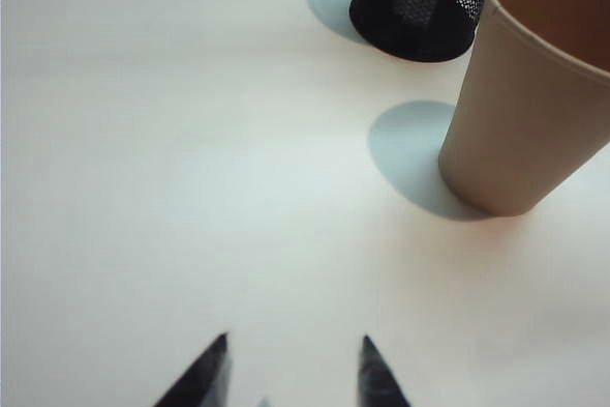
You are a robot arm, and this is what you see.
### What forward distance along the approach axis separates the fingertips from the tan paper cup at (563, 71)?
79 mm

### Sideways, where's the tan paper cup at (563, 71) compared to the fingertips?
79 mm to the right

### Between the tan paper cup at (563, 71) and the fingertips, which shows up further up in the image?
the tan paper cup at (563, 71)

